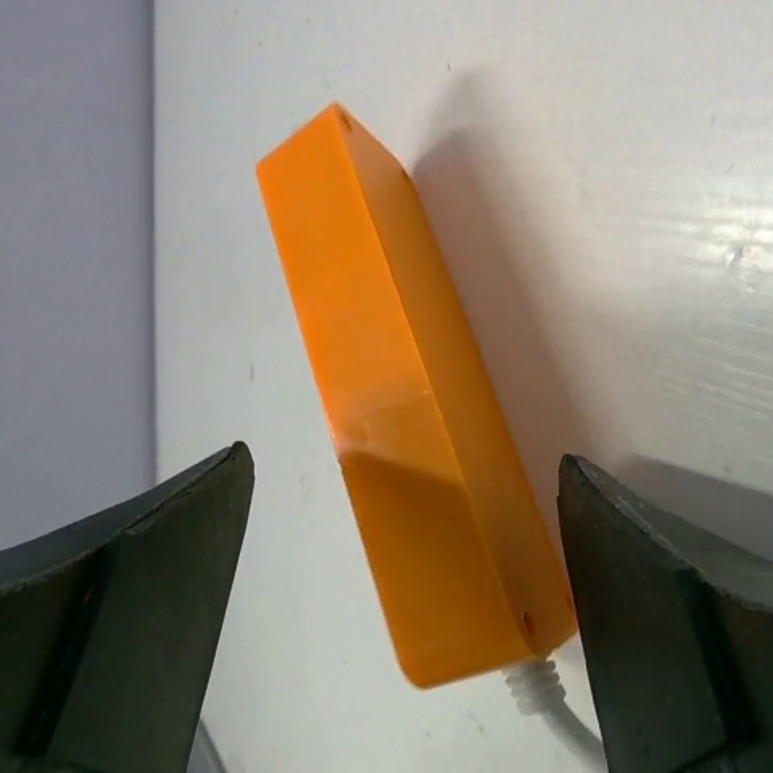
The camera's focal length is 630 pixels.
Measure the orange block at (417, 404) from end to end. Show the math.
Physical span ≈ 15.2 cm
Edge pixels: (328, 109), (496, 667)
Apparent span = √((496 - 328)² + (667 - 109)²) = 583 px
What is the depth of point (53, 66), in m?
0.454
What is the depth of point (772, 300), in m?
0.128
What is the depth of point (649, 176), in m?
0.148
